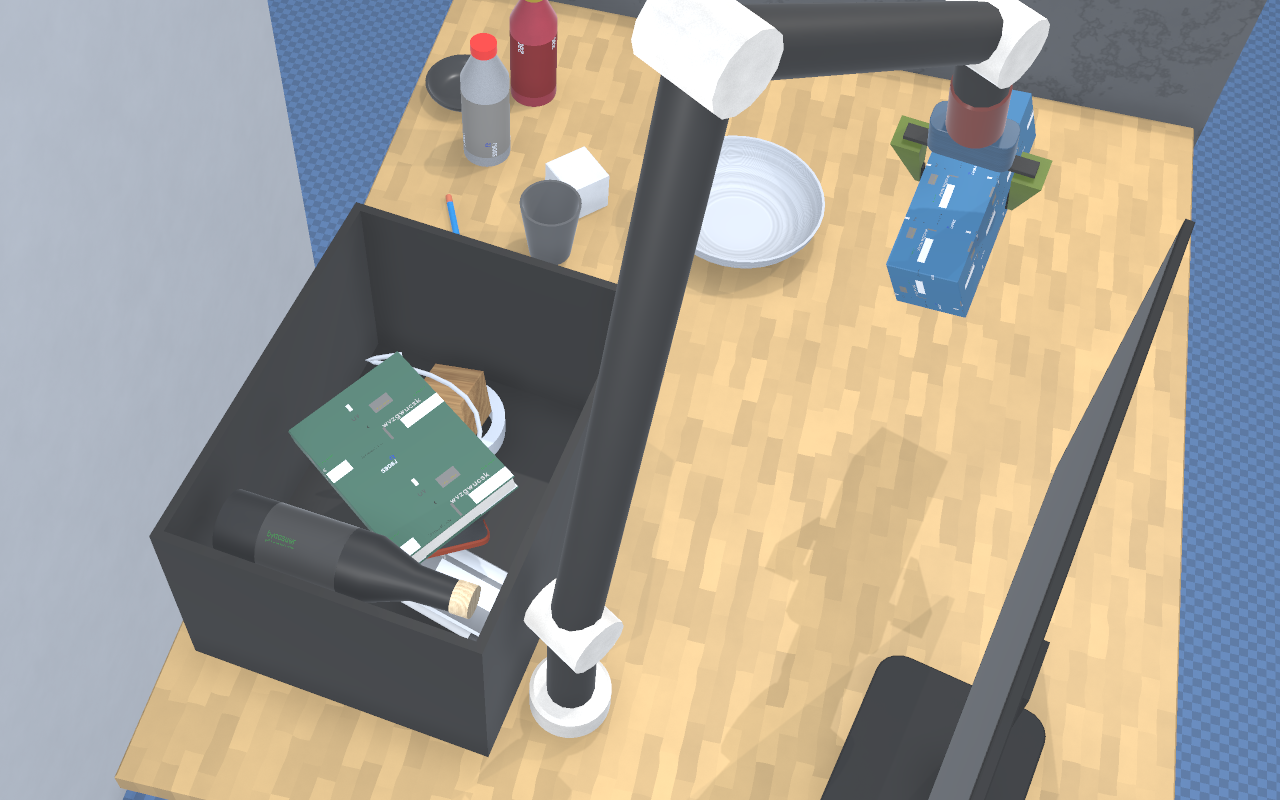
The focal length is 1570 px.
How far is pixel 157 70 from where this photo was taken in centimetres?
186.9

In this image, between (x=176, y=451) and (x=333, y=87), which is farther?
(x=333, y=87)

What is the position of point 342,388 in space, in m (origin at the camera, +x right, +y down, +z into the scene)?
(-0.310, -0.012, 1.638)

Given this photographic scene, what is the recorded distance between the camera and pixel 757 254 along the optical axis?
5.919 feet

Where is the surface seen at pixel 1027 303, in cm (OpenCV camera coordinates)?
(44.2, -11.0, 179.3)

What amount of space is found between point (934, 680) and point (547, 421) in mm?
478

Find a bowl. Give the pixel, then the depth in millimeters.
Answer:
(759, 205), 1848 millimeters

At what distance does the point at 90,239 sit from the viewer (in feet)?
5.87

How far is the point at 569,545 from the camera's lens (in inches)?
48.93

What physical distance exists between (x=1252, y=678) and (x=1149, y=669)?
3.555 feet

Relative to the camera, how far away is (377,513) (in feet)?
4.60

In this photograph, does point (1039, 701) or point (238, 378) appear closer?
point (1039, 701)

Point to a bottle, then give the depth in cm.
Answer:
(334, 555), 133.0 cm

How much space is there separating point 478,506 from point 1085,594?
2.058 feet

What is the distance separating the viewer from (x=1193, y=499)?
8.802 feet

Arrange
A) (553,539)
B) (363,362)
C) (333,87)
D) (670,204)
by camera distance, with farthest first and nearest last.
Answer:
(333,87), (363,362), (553,539), (670,204)

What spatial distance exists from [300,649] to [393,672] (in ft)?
0.31

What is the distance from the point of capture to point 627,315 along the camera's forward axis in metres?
1.03

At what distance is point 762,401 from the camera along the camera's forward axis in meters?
1.70
